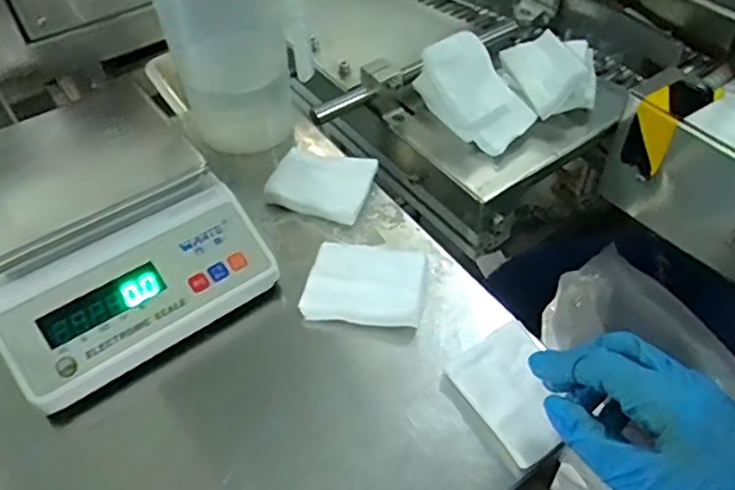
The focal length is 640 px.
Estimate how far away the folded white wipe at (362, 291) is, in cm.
52.7
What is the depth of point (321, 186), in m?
0.580
